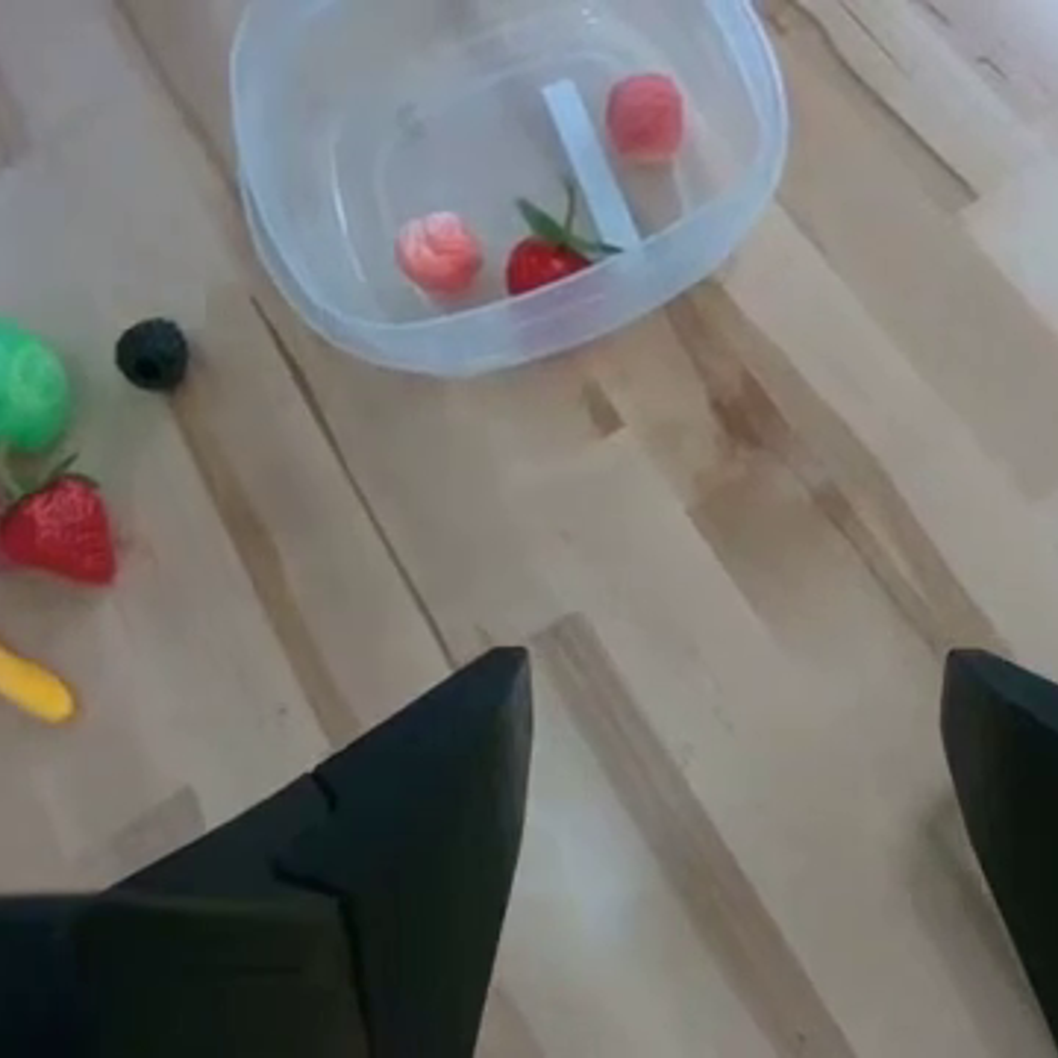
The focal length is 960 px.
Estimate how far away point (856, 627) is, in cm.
28.9
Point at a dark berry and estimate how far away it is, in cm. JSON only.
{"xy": [151, 351], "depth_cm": 32.6}
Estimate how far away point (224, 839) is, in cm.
6.3
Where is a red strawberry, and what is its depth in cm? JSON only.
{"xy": [51, 530], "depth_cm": 30.0}
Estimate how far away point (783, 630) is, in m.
0.292
